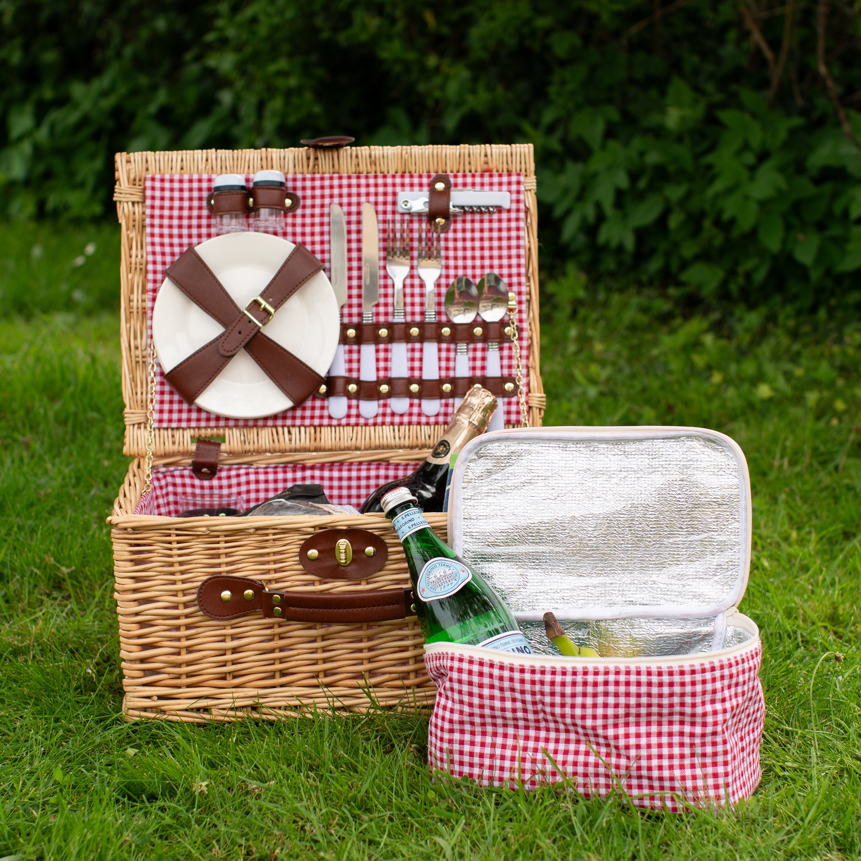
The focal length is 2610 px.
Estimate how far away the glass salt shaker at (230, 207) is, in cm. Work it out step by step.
Endpoints: (227, 174), (226, 233)
True span ≈ 5.7 cm
Span in the image = √((227 - 226)² + (233 - 174)²) = 59 px
Depth = focal length · true span / span in the image = 2610 · 5.7 / 59 = 252.2 cm
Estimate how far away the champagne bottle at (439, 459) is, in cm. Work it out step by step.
Endpoints: (484, 389), (366, 513)
True span ≈ 16.0 cm
Span in the image = √((484 - 366)² + (513 - 389)²) = 171 px
Depth = focal length · true span / span in the image = 2610 · 16.0 / 171 = 244.2 cm
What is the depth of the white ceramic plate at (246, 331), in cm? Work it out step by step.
Endpoints: (153, 325), (338, 325)
True span ≈ 17.7 cm
Span in the image = 338 - 153 = 185 px
Depth = focal length · true span / span in the image = 2610 · 17.7 / 185 = 249.7 cm
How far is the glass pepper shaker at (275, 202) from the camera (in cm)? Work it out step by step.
Endpoints: (274, 170), (274, 234)
True span ≈ 6.1 cm
Span in the image = 234 - 170 = 64 px
Depth = focal length · true span / span in the image = 2610 · 6.1 / 64 = 248.8 cm
